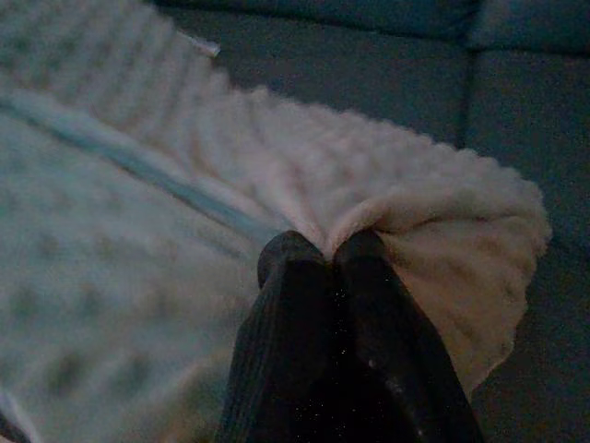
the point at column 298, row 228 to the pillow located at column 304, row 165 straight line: 38 mm
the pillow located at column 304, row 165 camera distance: 128 mm
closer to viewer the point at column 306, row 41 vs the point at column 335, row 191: the point at column 335, row 191
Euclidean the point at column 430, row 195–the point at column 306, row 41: 352 mm
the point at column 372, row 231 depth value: 92 mm
